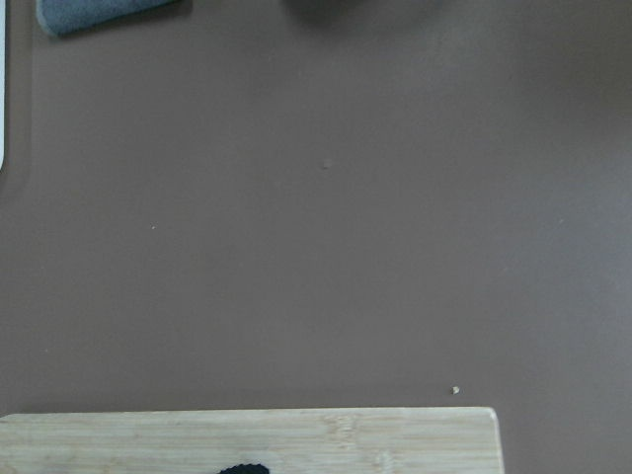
Q1. What's nearer the camera in this picture, pixel (x=105, y=156) or pixel (x=613, y=262)?
[A] pixel (x=613, y=262)
[B] pixel (x=105, y=156)
A1. A

Q2. Tell me whether pixel (x=77, y=177) is closer to the camera than pixel (x=549, y=87).
[A] Yes
[B] No
A2. B

Q3. What's the depth of pixel (x=229, y=310) in this frame?
[A] 31 cm
[B] 90 cm
[C] 152 cm
[D] 53 cm
A3. A

Q4. Say the depth of pixel (x=303, y=197).
[A] 31 cm
[B] 47 cm
A4. A

Q5. Let me check the distance from pixel (x=127, y=238) to pixel (x=229, y=310).
[A] 2 cm
[B] 4 cm
[C] 10 cm
A5. C

Q6. Camera-to-pixel (x=127, y=238) range?
[A] 34 cm
[B] 55 cm
[C] 21 cm
A6. A

Q7. How far is pixel (x=105, y=156) located from pixel (x=77, y=177)?
[A] 5 cm
[B] 3 cm
A7. B

Q8. How far is pixel (x=613, y=262) to pixel (x=549, y=87)?
[A] 6 cm
[B] 20 cm
[C] 11 cm
A8. C

